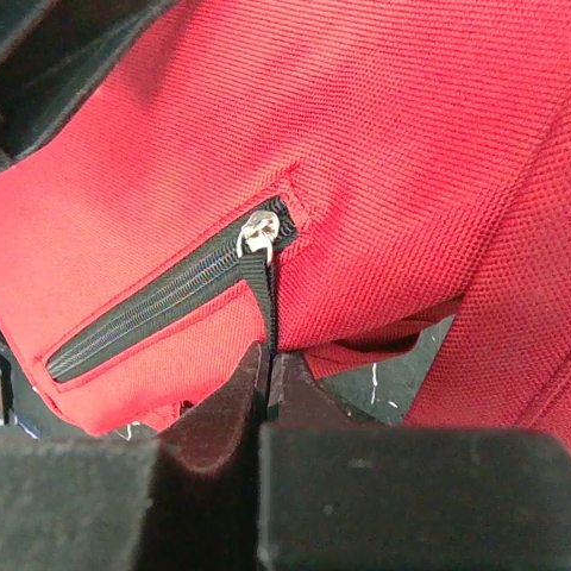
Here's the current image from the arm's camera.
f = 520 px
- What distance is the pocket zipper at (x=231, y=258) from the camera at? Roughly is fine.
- Approx. 15 centimeters.
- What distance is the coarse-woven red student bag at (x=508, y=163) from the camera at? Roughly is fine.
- Approx. 10 centimeters.
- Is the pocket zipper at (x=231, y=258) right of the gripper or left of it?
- Left.
